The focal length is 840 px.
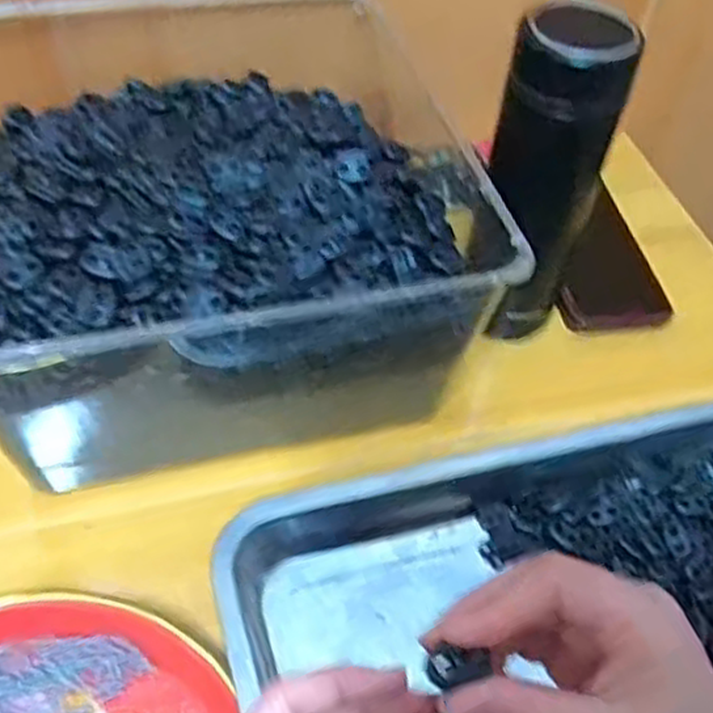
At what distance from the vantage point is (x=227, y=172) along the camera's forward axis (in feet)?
1.557

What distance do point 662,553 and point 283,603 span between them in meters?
0.224

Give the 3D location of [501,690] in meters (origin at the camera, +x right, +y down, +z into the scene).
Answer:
(0.048, 0.112, 0.274)

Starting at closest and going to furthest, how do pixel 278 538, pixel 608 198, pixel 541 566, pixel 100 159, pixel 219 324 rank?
pixel 541 566, pixel 219 324, pixel 278 538, pixel 100 159, pixel 608 198

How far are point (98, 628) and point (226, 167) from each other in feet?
0.854

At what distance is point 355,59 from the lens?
28.14 inches

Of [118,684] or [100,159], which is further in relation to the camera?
[100,159]

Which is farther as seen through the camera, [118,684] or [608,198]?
[608,198]

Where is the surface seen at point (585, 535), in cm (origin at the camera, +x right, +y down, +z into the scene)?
(13.6, 10.7, 48.9)

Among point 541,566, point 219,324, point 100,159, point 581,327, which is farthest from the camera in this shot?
point 581,327

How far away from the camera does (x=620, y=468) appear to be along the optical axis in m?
0.531

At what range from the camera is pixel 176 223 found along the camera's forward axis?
0.452 m

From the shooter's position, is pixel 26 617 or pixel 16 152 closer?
pixel 26 617

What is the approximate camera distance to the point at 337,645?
17.40 inches

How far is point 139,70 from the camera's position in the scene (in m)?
0.663

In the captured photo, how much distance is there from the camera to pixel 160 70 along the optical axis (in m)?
0.671

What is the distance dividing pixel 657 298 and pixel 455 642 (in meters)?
0.445

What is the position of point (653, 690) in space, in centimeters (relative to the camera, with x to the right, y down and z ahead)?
(9.8, 11.1, 26.9)

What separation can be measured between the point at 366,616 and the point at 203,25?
0.472m

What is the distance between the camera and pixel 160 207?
1.509ft

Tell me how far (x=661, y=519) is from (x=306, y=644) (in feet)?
0.755

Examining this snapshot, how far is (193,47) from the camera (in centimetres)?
67.6

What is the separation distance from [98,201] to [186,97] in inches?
6.68
